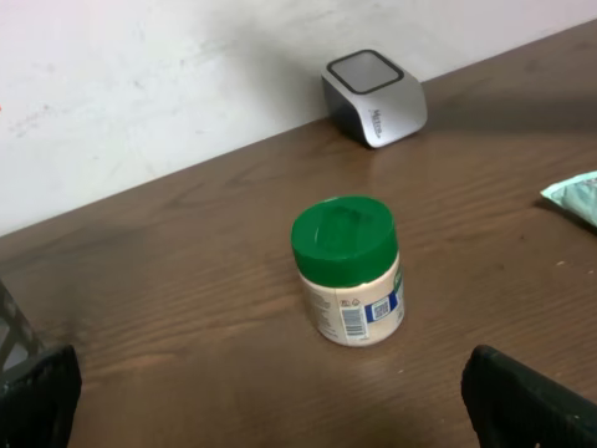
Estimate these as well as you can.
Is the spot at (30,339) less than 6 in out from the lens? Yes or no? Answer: no
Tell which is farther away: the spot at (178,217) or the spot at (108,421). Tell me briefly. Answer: That would be the spot at (178,217).
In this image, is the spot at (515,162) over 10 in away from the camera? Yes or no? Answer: yes
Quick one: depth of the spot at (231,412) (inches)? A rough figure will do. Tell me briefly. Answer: 10 in or so.
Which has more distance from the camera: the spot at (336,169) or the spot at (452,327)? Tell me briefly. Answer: It's the spot at (336,169).
